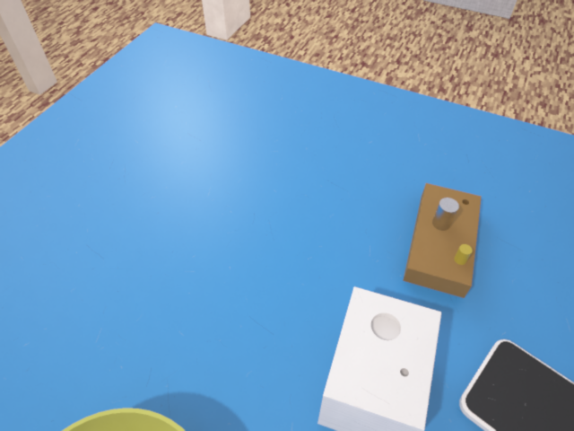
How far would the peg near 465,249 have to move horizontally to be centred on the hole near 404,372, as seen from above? 12.7 cm.
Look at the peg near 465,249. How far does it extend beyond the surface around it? 1.5 cm.
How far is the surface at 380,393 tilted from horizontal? 0 deg.
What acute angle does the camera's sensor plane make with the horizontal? 39 deg.
